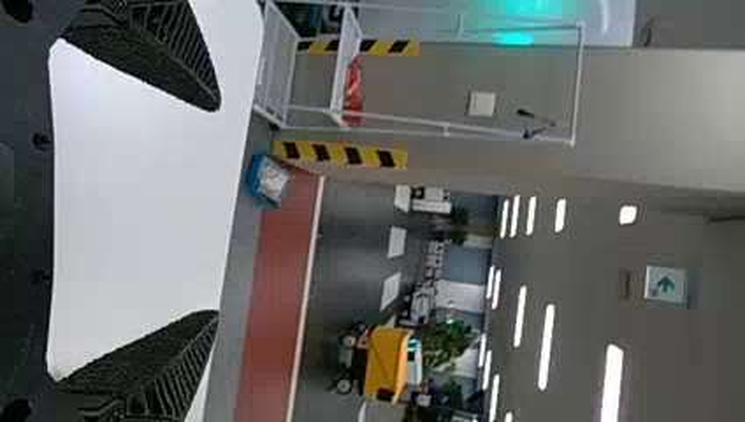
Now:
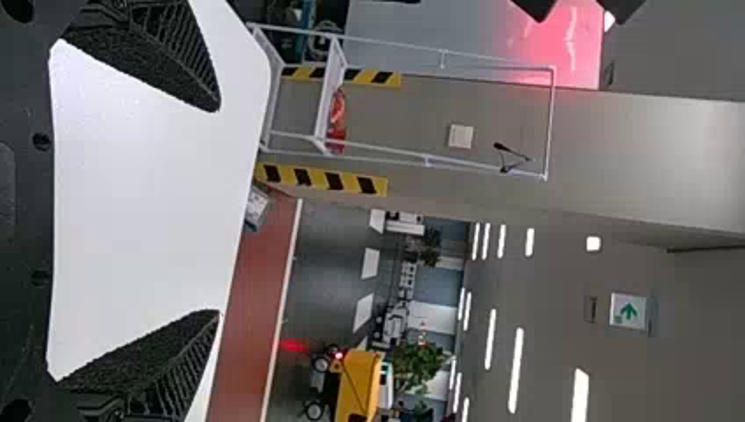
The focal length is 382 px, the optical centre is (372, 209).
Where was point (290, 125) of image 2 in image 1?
[307, 99]
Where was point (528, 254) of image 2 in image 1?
[558, 229]
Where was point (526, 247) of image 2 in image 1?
[556, 221]
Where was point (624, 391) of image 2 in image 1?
[661, 366]
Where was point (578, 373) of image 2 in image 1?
[611, 350]
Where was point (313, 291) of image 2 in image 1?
[338, 270]
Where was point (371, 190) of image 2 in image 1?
[390, 163]
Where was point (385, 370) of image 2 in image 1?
[413, 347]
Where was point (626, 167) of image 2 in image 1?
[663, 129]
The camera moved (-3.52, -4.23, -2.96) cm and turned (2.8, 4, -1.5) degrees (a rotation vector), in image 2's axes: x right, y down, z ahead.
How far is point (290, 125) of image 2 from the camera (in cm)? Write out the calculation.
Match in image 1: (307, 99)
Lens distortion: small
With the camera's turn undone = (307, 99) rotated by (-2.8, -4, 1.5) degrees = (283, 116)
Shift in y = 116 − 125 = -9 px, too small to triangulate
Depth by eye ≈ 222.2 cm
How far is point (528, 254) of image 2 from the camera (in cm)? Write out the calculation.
Match in image 1: (558, 229)
Lens distortion: small
With the camera's turn undone = (558, 229) rotated by (-2.8, -4, 1.5) degrees = (526, 251)
Shift in y = 251 − 254 = -3 px, too small to triangulate
Depth by eye ≈ 618.1 cm
